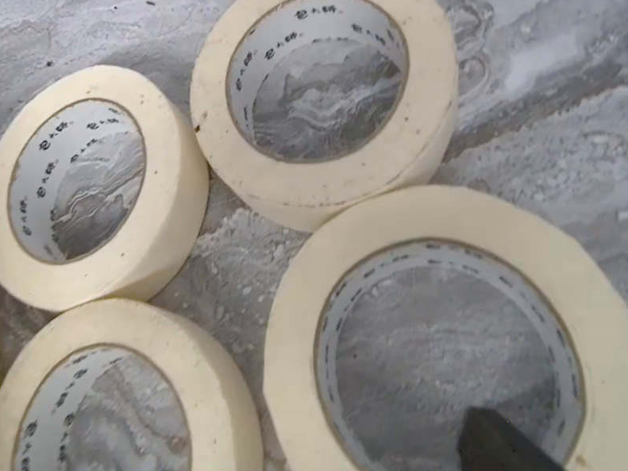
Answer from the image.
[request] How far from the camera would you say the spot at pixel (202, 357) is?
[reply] about 0.211 m
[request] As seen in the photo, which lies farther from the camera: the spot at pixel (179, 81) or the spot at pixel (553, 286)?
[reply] the spot at pixel (179, 81)
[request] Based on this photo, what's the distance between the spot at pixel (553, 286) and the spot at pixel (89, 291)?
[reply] about 0.177 m
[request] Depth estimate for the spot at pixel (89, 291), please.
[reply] about 0.228 m
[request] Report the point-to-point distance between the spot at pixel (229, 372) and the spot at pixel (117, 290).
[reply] about 0.059 m
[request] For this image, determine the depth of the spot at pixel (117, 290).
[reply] about 0.230 m
